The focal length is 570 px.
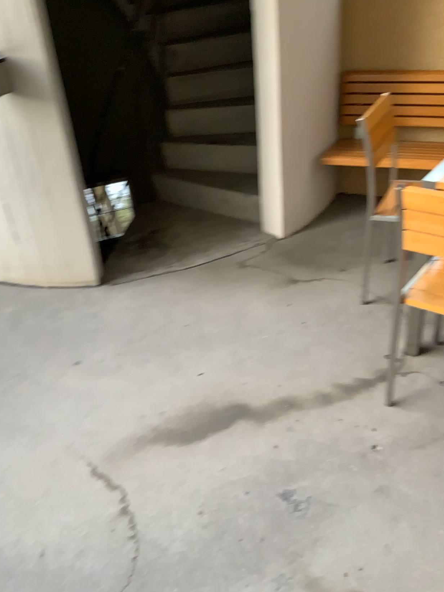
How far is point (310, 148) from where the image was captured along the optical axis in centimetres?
339

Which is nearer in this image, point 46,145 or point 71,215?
point 46,145

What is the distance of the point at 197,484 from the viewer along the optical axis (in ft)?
6.09

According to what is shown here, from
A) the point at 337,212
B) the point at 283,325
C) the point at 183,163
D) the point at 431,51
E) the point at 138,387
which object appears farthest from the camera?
the point at 183,163

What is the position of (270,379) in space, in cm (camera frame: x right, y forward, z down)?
(19, 230, 33)

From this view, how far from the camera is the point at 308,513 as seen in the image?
1.72 meters

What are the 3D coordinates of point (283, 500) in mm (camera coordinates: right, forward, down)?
(189, 1773, 627)

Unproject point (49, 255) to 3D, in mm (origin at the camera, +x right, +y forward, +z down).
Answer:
(-883, 2930, -208)

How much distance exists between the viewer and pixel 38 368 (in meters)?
2.45

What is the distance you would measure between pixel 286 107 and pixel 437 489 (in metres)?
2.12

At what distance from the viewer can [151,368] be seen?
7.89ft

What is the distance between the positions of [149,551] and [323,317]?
1.35 m

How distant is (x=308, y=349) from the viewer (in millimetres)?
2438

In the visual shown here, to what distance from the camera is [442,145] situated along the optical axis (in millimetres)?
3242

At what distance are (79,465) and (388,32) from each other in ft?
9.25

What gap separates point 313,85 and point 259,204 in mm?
732

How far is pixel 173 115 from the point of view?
398cm

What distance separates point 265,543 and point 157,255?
1.98 metres

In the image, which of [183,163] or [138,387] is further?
[183,163]

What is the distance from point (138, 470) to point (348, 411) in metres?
0.78

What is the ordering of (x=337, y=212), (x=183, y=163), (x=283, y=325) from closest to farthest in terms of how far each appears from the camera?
(x=283, y=325)
(x=337, y=212)
(x=183, y=163)

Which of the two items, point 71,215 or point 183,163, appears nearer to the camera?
point 71,215

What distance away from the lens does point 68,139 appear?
2.69m
